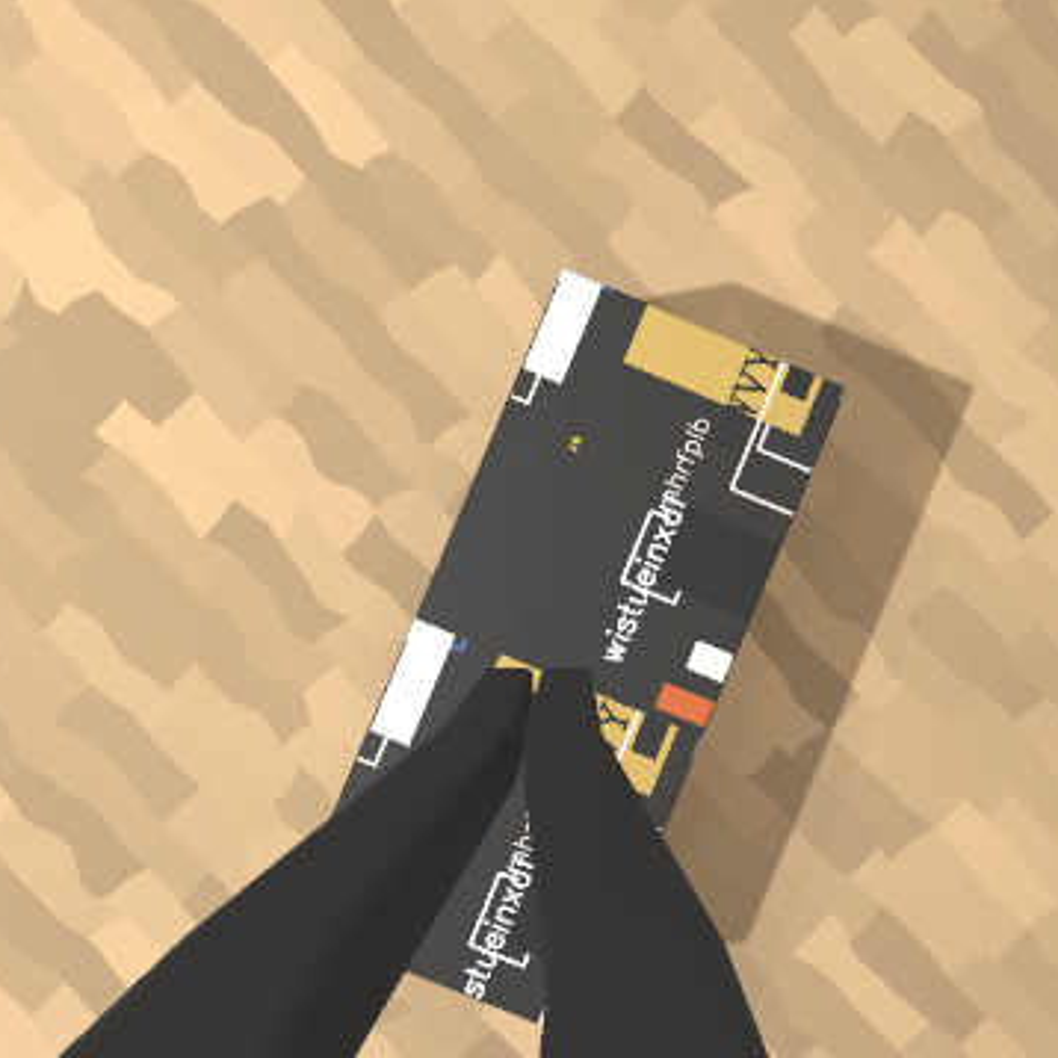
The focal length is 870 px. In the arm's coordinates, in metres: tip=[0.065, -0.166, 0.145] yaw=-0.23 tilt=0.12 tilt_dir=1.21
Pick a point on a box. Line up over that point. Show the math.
Box: pixel (601, 571)
Where the gripper would land: (563, 623)
Offset right in the image ~ 0.012 m
Offset up in the image ~ 0.016 m
Image right, in the arm's axes = (cos(yaw), sin(yaw)) = (cos(-0.23), sin(-0.23)) = (0.974, -0.228)
Image up, in the arm's axes = (-sin(yaw), cos(yaw)) = (0.228, 0.974)
Move = offset right * image right + offset up * image up = 0.012 * (0.974, -0.228) + 0.016 * (0.228, 0.974) = (0.015, 0.013) m
Goal = tip + move = (0.065, -0.166) + (0.015, 0.013) = (0.080, -0.153) m
Distance to move = sqrt(0.015**2 + 0.013**2) = 0.01985 m
Lined up before moving (within 0.02 m)? 0.01985 < 0.02, so yes
